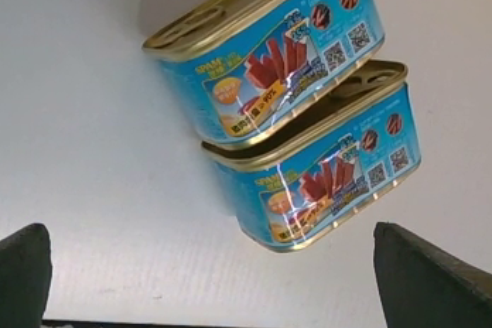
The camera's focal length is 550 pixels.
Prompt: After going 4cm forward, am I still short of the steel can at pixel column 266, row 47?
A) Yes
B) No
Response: A

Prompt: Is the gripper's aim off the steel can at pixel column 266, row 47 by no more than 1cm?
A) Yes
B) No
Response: B

